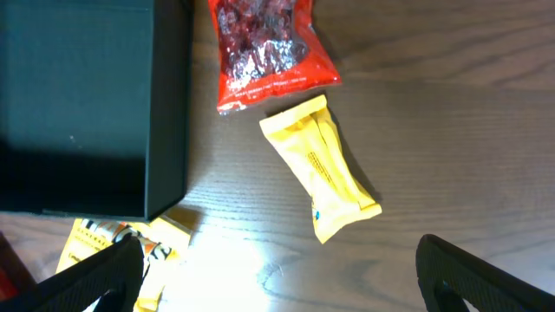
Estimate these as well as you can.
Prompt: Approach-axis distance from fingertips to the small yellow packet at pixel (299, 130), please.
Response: Around 16.6 centimeters.

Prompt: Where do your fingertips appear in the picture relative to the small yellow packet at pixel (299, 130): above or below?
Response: Below.

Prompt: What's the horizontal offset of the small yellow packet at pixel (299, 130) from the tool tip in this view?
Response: 2.1 centimeters right.

